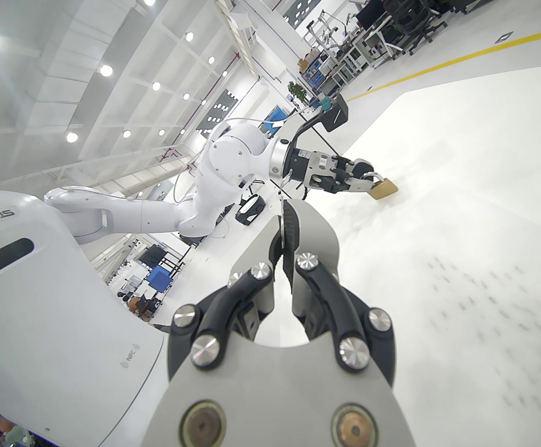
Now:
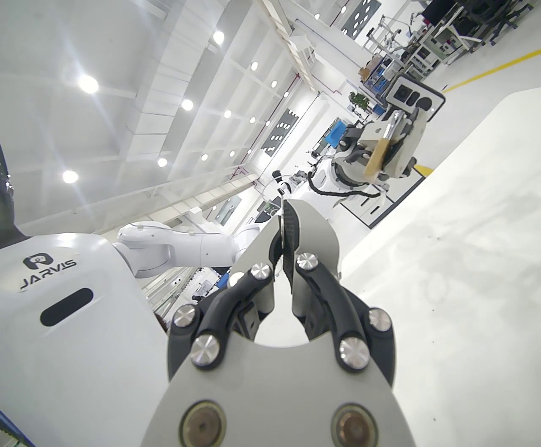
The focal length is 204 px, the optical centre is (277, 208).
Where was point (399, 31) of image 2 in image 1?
[336, 29]
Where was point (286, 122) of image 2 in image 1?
[224, 103]
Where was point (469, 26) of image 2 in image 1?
[394, 35]
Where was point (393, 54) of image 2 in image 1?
[329, 51]
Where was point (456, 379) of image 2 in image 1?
[346, 275]
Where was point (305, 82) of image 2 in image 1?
[245, 64]
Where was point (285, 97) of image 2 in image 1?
[223, 76]
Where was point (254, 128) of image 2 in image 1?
[188, 105]
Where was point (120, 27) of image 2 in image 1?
out of view
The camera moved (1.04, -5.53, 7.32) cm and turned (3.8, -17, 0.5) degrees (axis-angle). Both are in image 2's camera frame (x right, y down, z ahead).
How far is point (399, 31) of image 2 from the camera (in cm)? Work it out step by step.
Match in image 1: (336, 29)
Lens distortion: too large to triangulate
Depth ≈ 502.6 cm
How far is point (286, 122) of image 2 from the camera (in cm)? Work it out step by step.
Match in image 1: (224, 103)
Lens distortion: small
With the camera's turn undone = (224, 103) rotated by (-3.8, 17, -0.5) degrees = (286, 123)
Parallax in y = 123 − 122 = 1 px, too small to triangulate
Depth ≈ 677.6 cm
